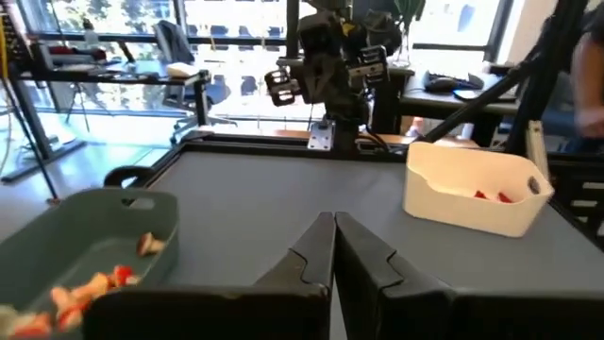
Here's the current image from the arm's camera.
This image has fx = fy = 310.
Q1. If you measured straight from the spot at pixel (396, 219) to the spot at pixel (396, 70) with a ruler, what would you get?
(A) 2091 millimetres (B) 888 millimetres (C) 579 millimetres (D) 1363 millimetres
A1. (C)

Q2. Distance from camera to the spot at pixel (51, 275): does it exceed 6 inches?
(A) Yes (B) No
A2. (A)

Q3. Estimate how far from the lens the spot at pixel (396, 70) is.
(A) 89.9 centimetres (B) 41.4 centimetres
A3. (A)

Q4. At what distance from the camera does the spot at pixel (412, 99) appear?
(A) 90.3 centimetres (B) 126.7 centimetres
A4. (A)

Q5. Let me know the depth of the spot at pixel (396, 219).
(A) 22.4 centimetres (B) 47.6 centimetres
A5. (B)

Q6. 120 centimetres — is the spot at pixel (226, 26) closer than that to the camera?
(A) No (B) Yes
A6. (A)

